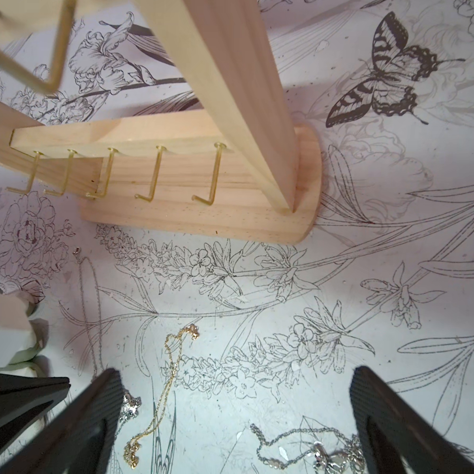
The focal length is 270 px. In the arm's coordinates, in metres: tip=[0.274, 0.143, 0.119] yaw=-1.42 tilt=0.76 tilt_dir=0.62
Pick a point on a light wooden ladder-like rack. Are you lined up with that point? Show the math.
Light wooden ladder-like rack: pixel (264, 175)
Where the gripper would land if lowered vertically: (296, 337)
Gap right in the picture ≈ 0.003 m
Gap up in the picture ≈ 0.086 m
Picture right, in the arm's axes = (cos(yaw), sin(yaw)) = (cos(-1.42), sin(-1.42)) = (0.150, -0.989)
Picture up, in the arm's axes = (-sin(yaw), cos(yaw)) = (0.989, 0.150)
Move = gap right · picture right + gap up · picture up = 0.003 · (0.150, -0.989) + 0.086 · (0.989, 0.150) = (0.086, 0.010) m
Target = tip + move = (0.274, 0.143) + (0.086, 0.010) = (0.360, 0.153) m
Distance to move = √(0.086² + 0.010²) = 0.087 m
Lined up (within 0.02 m)? 0.087 ≥ 0.02, so no
